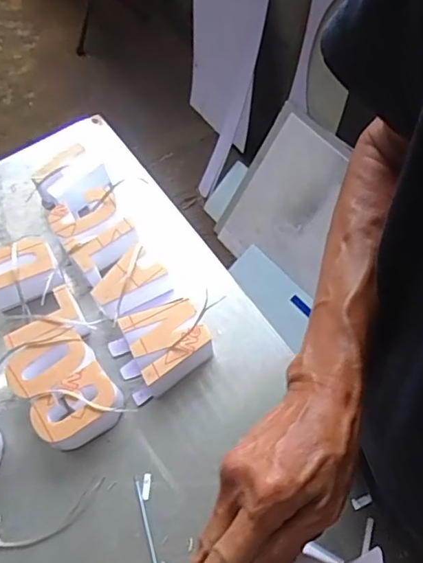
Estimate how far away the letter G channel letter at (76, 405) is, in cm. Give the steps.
Edges: (37, 435), (116, 385)
Physical span ≈ 9.9 cm
Apparent span = √((116 - 37)² + (435 - 385)²) = 93 px
Focal length ≈ 530 px
Distance = focal length × physical span / apparent span = 530 × 9.9 / 93 = 56.4 cm
